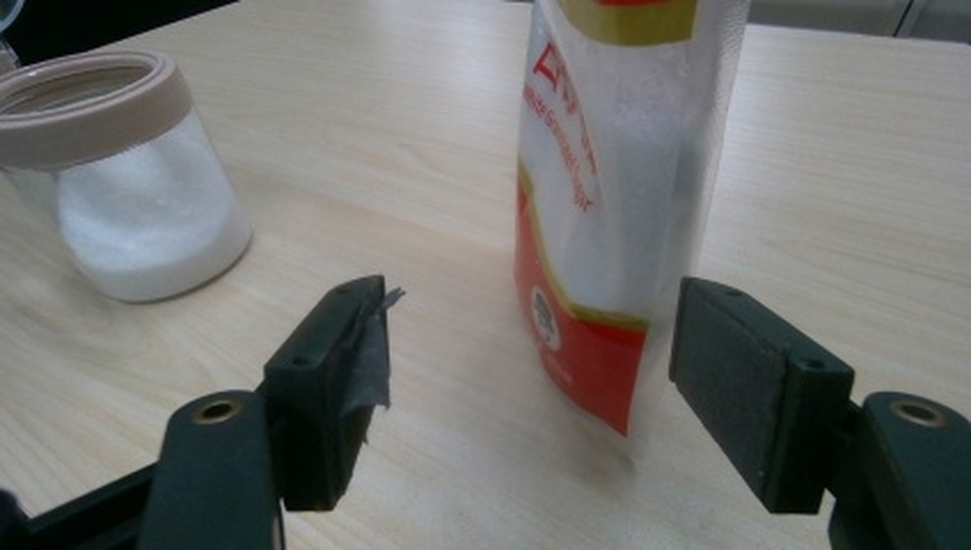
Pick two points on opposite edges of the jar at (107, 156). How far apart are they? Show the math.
True size: about 11.9 cm
Opposite edges: (63, 59), (171, 296)
Apparent size = sqrt((171 - 63)^2 + (296 - 59)^2) = 260 px
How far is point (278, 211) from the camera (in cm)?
28.9
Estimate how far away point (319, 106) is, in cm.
39.0
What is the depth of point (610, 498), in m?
0.16
